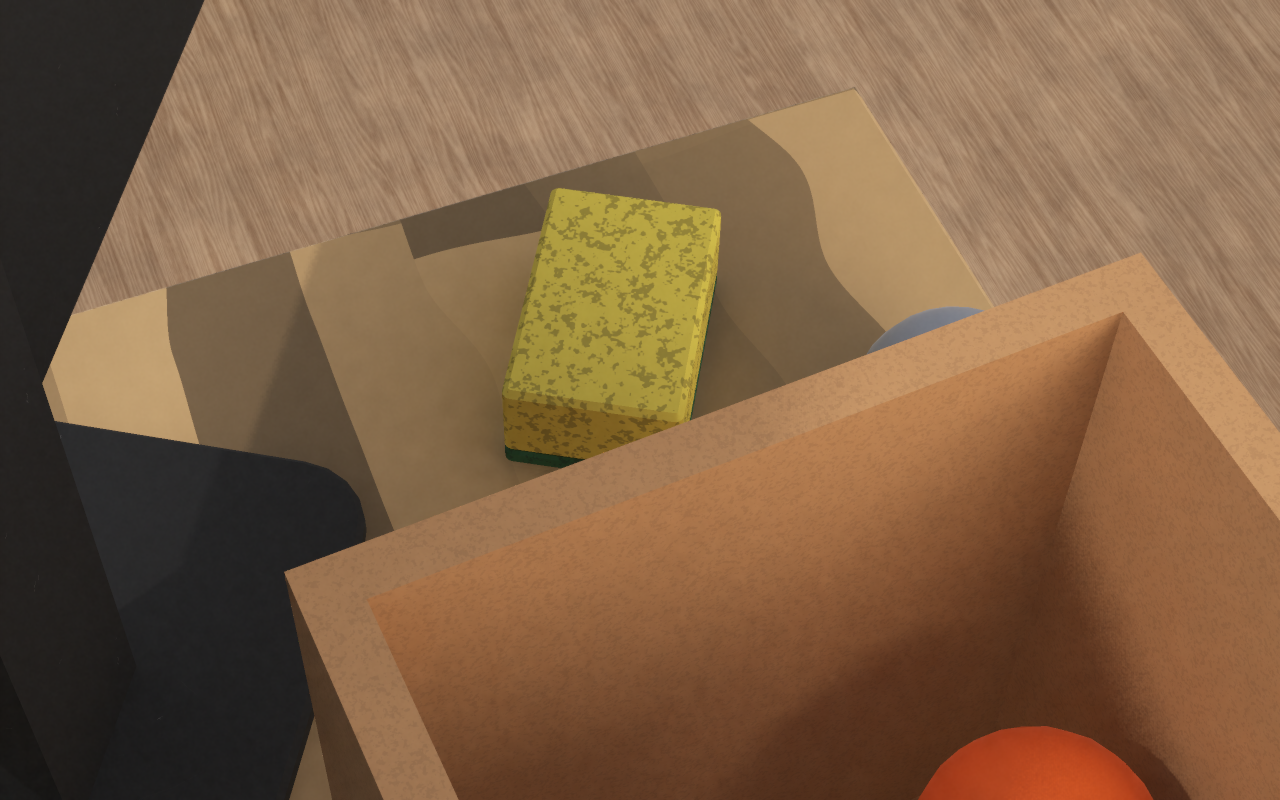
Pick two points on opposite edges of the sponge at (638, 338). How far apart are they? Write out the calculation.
Physical size ≈ 5.9 cm
Opposite edges: (520, 317), (703, 351)
Size in pixels = √((703 − 520)² + (351 − 317)²) = 186 px
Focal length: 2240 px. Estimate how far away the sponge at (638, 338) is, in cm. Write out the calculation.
Distance = focal length × physical size / size in pixels = 2240 × 5.9 / 186 = 71.1 cm
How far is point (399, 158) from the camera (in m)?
1.903
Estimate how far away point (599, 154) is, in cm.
191.0
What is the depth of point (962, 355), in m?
0.479
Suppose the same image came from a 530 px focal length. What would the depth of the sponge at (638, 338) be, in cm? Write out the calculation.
Distance = focal length × physical size / size in pixels = 530 × 5.9 / 186 = 16.8 cm
